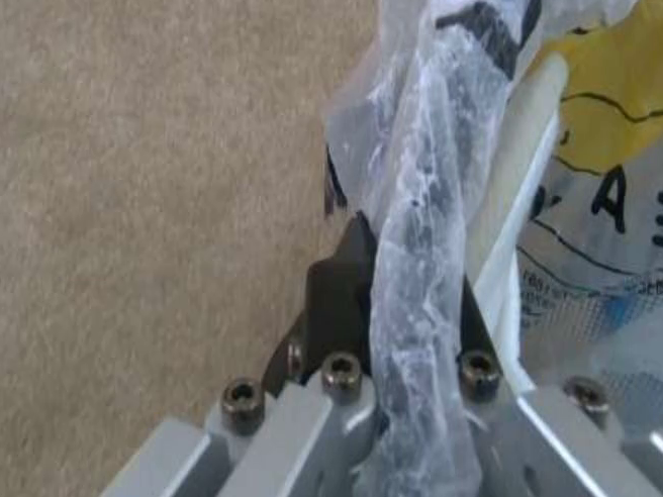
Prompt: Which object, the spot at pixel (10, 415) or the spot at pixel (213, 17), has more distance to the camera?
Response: The spot at pixel (213, 17)

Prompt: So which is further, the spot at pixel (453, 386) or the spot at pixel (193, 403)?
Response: The spot at pixel (193, 403)

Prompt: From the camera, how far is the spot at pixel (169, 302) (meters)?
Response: 0.380 metres

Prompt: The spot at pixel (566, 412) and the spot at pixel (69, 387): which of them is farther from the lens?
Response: The spot at pixel (69, 387)

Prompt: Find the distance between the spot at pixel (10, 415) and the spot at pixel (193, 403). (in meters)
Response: 0.122 metres

